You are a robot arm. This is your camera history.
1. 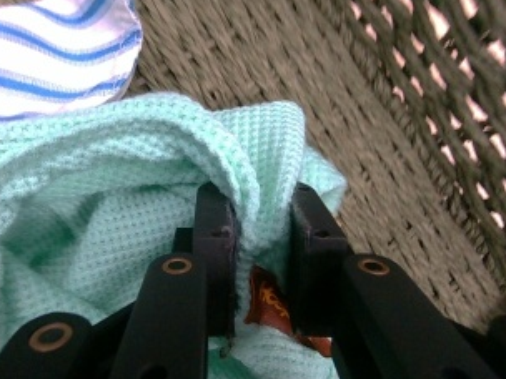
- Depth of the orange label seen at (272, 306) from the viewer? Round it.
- 0.09 meters
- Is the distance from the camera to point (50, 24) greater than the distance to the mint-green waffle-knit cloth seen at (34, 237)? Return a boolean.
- true
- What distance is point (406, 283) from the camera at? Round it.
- 0.07 meters
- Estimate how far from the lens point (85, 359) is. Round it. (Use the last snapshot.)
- 0.05 meters
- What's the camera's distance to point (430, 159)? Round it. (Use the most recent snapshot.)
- 0.15 meters
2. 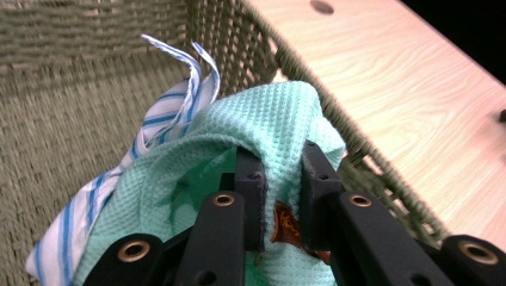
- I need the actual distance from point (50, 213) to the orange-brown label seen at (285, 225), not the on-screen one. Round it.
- 0.19 meters
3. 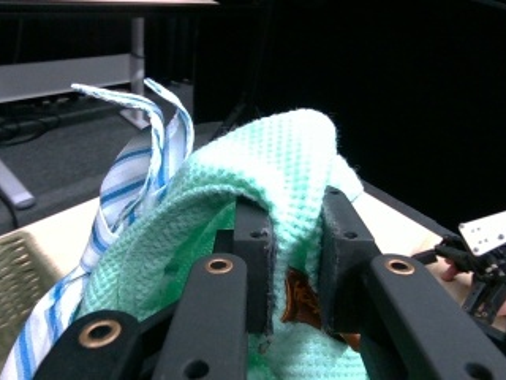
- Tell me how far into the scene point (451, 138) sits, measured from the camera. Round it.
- 1.22 meters
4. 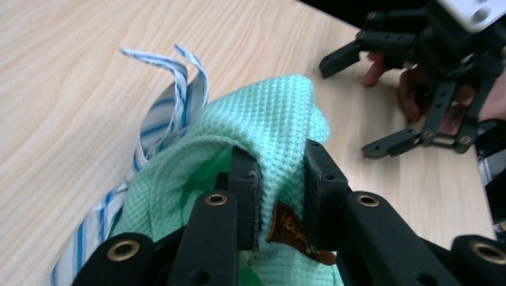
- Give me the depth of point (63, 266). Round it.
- 0.13 meters
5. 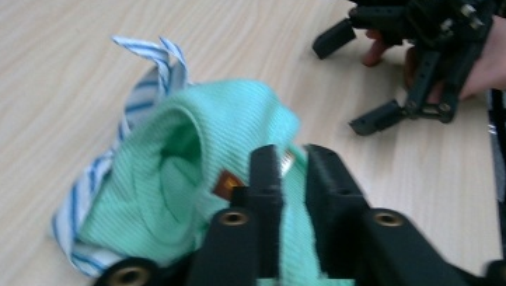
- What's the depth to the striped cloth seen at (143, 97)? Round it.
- 0.21 meters
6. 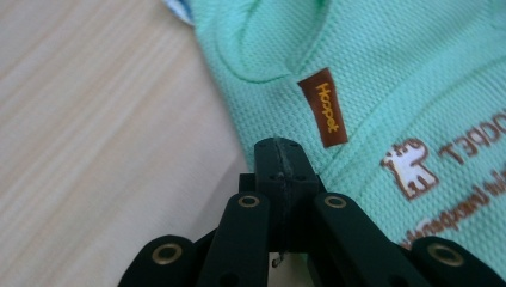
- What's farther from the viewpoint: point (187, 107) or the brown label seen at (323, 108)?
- point (187, 107)
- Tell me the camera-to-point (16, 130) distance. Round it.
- 0.13 meters
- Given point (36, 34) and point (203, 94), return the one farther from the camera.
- point (36, 34)
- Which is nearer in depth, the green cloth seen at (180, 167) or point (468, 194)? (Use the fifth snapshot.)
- the green cloth seen at (180, 167)
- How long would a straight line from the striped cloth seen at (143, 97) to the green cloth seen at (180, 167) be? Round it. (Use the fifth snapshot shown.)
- 0.06 meters
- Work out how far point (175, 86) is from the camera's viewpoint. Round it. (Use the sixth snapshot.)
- 0.13 meters
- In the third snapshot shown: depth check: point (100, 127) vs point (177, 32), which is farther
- point (177, 32)
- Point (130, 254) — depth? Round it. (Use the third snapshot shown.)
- 0.11 meters
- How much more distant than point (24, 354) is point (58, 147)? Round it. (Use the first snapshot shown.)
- 0.03 meters
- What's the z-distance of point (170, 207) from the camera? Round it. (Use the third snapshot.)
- 0.10 meters
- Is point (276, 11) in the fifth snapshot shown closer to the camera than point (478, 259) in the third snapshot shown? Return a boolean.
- true
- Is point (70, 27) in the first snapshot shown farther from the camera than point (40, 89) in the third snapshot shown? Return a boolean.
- false
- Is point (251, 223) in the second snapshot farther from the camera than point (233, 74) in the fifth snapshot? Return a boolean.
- false
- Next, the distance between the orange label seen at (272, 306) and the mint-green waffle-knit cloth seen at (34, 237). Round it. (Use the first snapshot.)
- 0.06 meters
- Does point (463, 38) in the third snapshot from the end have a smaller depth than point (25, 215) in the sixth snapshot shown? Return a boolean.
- false
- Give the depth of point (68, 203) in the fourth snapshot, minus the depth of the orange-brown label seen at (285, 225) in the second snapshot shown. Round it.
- 0.06 meters
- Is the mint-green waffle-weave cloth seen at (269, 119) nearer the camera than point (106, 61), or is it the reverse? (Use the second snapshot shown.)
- the mint-green waffle-weave cloth seen at (269, 119)
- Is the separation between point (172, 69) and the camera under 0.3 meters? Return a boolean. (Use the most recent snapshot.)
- true
